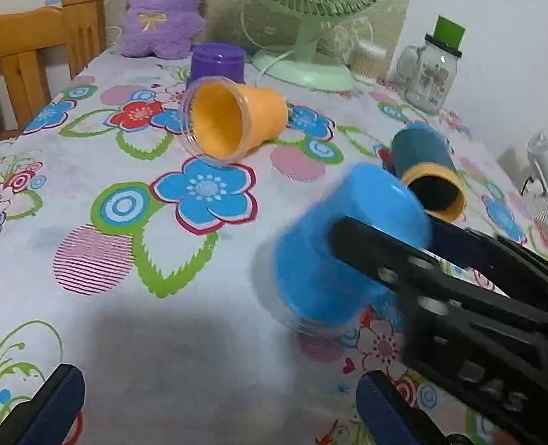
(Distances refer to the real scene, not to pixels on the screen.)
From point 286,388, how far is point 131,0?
1.875 ft

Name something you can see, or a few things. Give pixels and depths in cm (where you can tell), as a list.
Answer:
- blue cup (332, 264)
- purple cup (217, 64): 28.4 cm
- glass jar (433, 72)
- purple plush toy (164, 3): 41.0 cm
- orange cup (236, 120)
- dark teal cup (428, 168): 26.3 cm

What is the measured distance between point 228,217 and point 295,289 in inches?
3.25

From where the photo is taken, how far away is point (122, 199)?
0.234 metres

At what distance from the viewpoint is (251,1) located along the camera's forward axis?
50.8 cm

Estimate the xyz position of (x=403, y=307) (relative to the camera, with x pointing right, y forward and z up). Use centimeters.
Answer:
(4.3, 9.8, -2.6)

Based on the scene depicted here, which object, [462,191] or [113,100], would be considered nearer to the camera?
[462,191]

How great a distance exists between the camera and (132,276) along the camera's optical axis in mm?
189

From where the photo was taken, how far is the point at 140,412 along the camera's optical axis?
0.134 m

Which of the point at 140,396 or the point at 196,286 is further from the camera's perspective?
the point at 196,286

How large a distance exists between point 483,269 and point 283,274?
0.385 ft

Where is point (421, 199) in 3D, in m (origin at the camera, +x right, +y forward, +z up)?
(0.152, 0.312, 0.028)

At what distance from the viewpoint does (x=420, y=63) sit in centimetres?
49.2

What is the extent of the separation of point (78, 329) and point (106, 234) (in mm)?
74

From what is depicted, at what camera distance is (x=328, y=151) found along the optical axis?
1.110 ft

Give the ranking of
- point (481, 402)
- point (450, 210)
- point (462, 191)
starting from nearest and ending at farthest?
point (481, 402), point (462, 191), point (450, 210)

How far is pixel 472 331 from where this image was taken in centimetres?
7.3

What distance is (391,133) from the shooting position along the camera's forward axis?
42.1 centimetres
